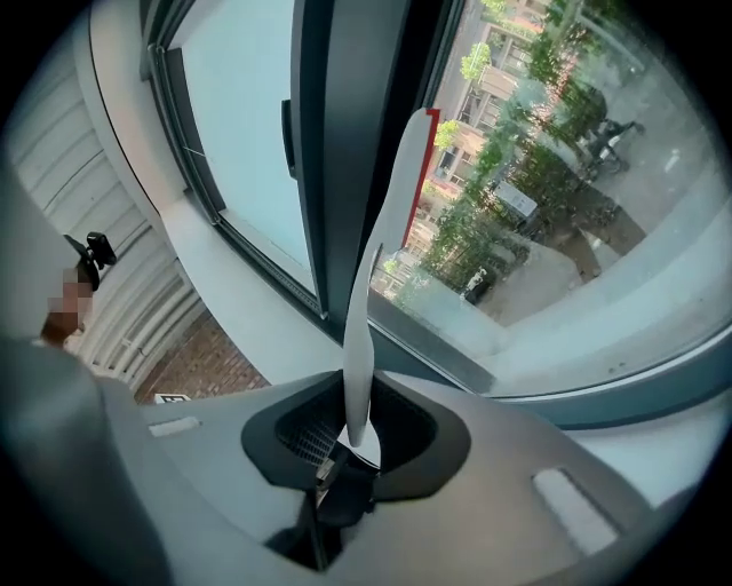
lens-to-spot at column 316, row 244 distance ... 27.9 cm.
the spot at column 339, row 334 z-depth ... 58.5 cm.
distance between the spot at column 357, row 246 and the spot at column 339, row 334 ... 41.8 cm.
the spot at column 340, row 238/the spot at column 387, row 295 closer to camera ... The spot at column 340, row 238.
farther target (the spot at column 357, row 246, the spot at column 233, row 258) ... The spot at column 233, row 258.
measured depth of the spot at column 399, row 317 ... 49.4 cm.
